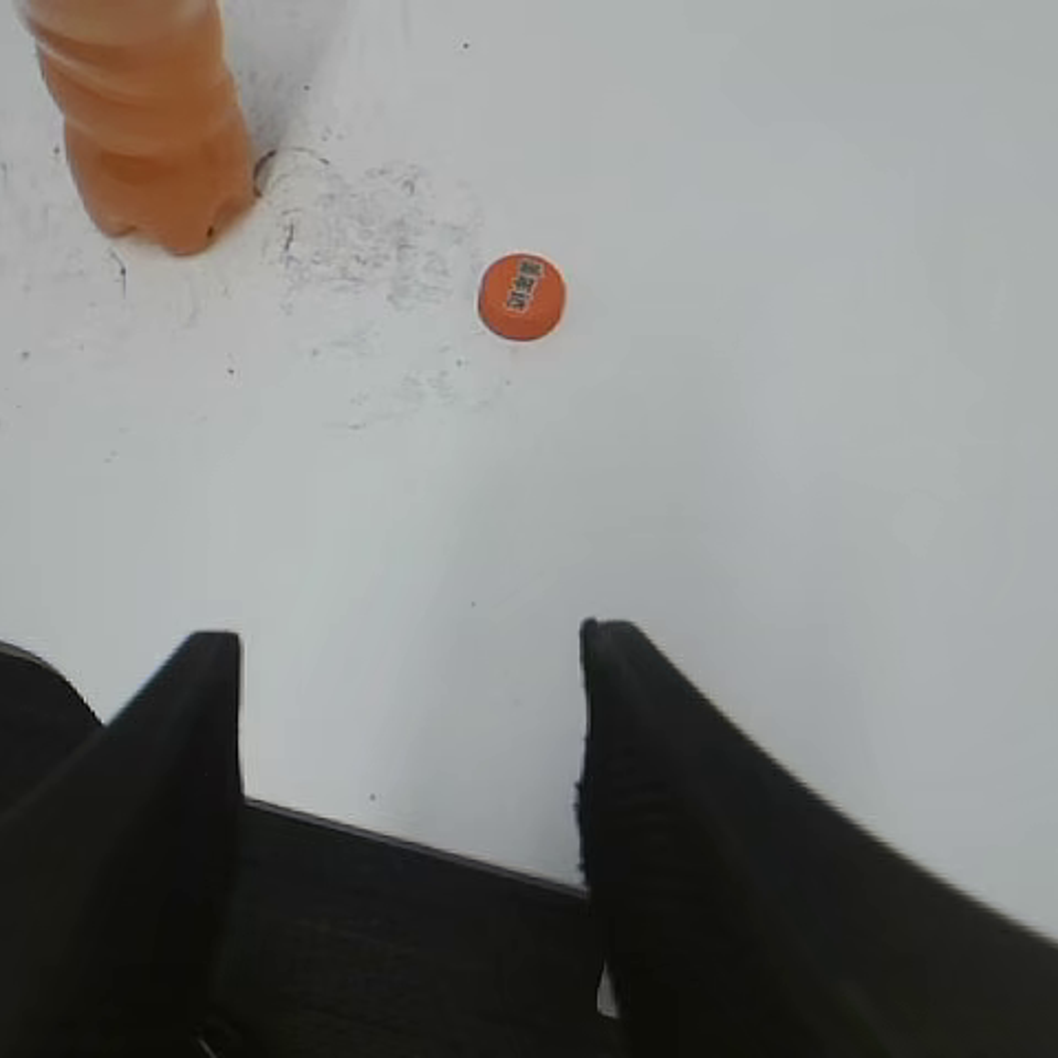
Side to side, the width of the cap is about 3cm.
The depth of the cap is 36cm.
